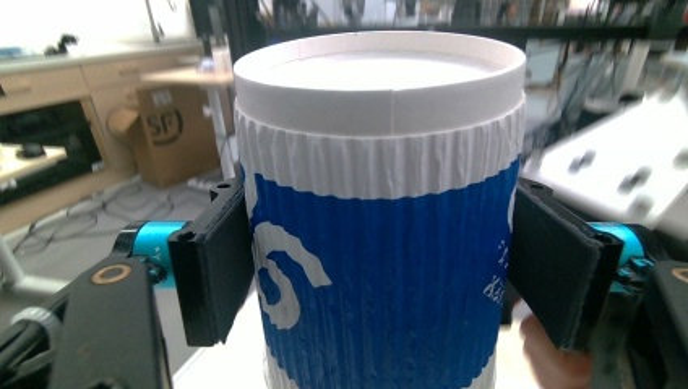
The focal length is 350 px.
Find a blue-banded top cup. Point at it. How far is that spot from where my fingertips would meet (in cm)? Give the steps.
Where the fingertips would meet: at (374, 217), depth: about 11.4 cm
Blue-banded top cup: at (382, 243), depth: about 6.5 cm
Forward = object depth - fingertip depth = 6.5 - 11.4 = -4.9 cm
Right of the fingertips: about -0.3 cm
Down from the fingertips: about 0.2 cm
Distance = sqrt(forward^2 + right^2 + down^2) = sqrt((-4.9)^2 + (-0.3)^2 + 0.2^2) = 4.9 cm
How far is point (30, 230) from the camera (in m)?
1.92
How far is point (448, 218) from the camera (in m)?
0.07
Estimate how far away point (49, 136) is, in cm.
200.2
